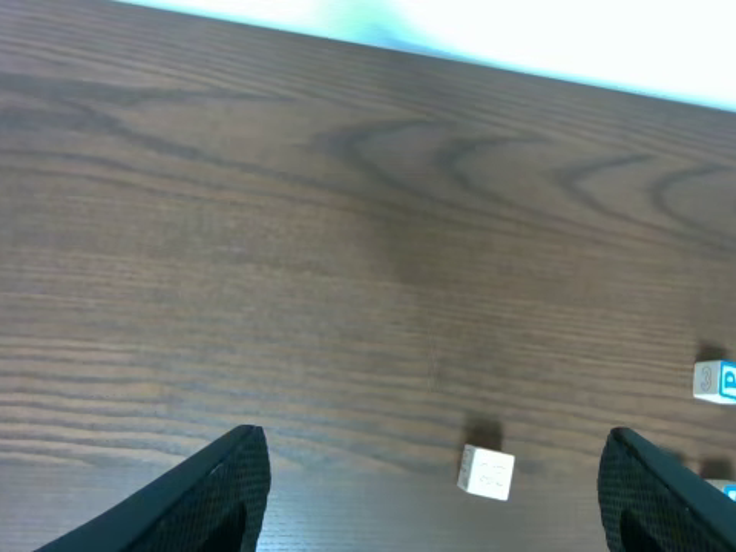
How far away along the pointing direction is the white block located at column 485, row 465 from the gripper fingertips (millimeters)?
approximately 183 mm
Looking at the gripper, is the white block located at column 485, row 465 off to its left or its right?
right
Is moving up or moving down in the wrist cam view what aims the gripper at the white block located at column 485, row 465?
down
